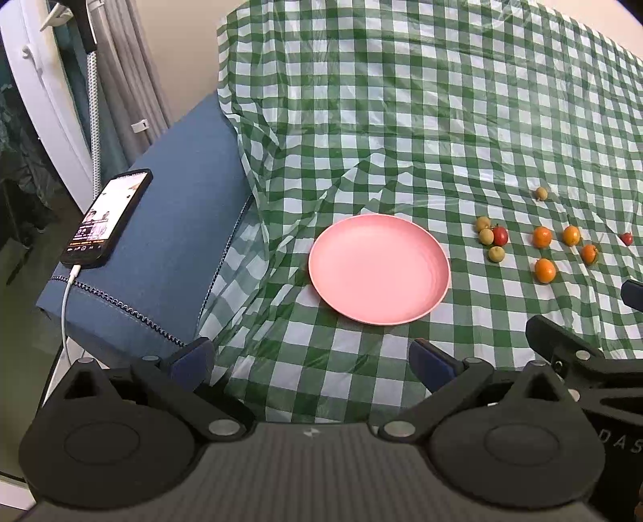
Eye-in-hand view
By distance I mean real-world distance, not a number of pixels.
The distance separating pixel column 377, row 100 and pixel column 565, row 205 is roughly 48.5 cm.
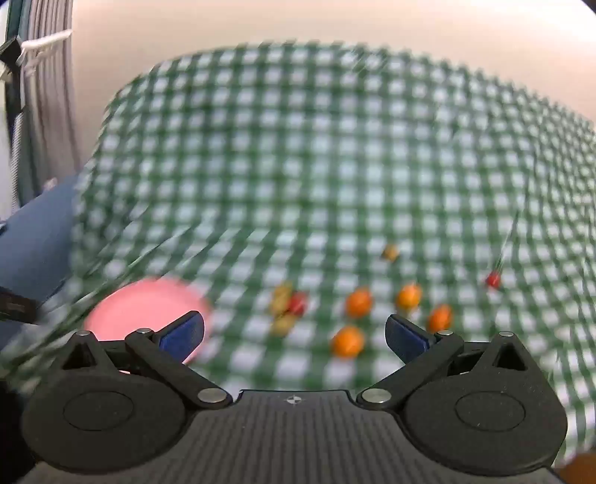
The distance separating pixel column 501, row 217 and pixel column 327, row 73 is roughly 50.7 cm.
